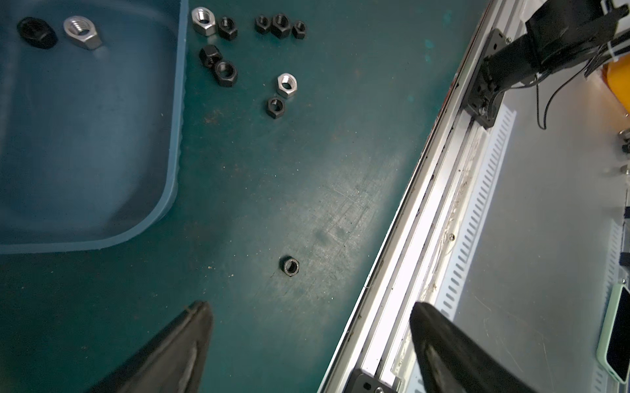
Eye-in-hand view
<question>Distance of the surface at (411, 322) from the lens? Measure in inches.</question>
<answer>3.8</answer>
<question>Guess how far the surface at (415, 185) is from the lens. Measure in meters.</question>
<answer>0.323</answer>
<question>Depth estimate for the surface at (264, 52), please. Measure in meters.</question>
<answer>0.275</answer>
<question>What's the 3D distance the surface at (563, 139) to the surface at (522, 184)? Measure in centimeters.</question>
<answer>18.4</answer>
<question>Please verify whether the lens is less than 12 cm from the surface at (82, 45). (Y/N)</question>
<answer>N</answer>
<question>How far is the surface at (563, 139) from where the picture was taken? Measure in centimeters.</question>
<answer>46.2</answer>
